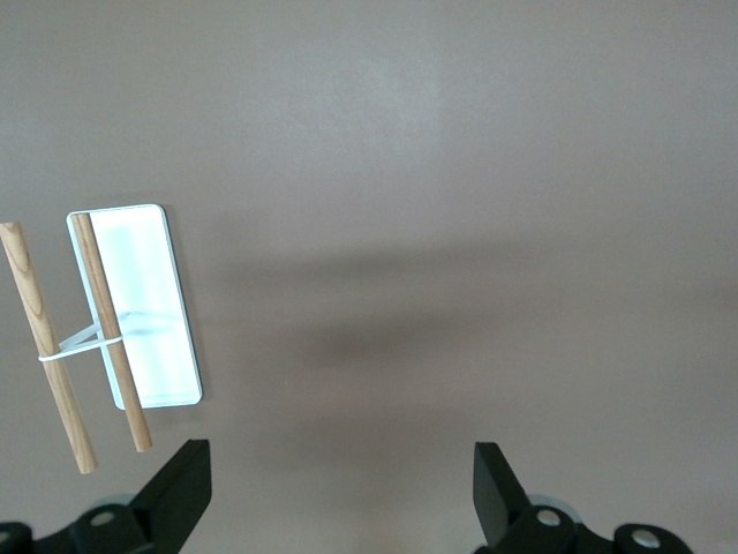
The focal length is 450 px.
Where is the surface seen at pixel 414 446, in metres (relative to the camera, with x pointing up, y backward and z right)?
(-0.201, -0.547, 0.051)

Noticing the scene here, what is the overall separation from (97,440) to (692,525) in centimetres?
76.2

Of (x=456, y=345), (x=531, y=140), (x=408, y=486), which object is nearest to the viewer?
(x=531, y=140)

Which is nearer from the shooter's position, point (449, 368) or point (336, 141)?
point (336, 141)

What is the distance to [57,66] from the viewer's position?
44.9 cm

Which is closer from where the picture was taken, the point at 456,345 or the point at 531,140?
the point at 531,140

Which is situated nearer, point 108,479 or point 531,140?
point 531,140

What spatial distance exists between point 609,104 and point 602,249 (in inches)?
5.89

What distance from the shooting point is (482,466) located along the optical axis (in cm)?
13.6

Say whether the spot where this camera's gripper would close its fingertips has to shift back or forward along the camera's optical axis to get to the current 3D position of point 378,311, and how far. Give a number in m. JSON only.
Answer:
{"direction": "forward", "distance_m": 0.342}

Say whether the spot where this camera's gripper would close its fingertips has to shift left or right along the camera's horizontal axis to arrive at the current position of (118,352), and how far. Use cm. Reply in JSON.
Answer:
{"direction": "left", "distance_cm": 22.9}

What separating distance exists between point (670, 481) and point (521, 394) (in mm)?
230

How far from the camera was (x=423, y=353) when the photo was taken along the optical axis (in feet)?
1.699

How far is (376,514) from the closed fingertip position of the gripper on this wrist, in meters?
0.472

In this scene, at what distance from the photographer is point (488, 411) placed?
534mm

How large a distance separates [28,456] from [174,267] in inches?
12.82

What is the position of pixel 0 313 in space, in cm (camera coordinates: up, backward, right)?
(-3.6, -51.4, -43.1)

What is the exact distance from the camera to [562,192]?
1.546 feet

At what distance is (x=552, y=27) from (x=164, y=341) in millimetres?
532

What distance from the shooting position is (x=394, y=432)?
0.543 metres

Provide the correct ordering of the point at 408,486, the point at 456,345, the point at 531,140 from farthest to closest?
the point at 408,486 > the point at 456,345 > the point at 531,140

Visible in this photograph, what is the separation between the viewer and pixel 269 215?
0.482 metres

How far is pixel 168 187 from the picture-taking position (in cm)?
47.7

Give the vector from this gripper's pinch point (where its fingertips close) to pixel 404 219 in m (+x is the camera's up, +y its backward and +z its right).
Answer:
(0.129, -0.317, 0.044)

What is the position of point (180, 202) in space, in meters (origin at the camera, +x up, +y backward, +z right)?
(0.086, -0.480, -0.207)

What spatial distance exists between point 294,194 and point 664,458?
21.51 inches

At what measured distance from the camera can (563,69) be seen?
1.452 ft
